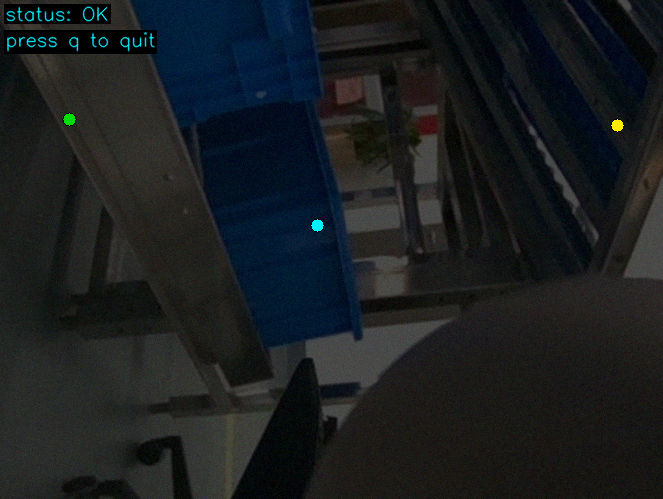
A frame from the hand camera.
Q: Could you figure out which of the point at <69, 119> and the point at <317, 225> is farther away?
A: The point at <317, 225>.
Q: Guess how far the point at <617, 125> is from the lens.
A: About 34.1 in.
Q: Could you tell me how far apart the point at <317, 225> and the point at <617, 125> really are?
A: About 17.3 in.
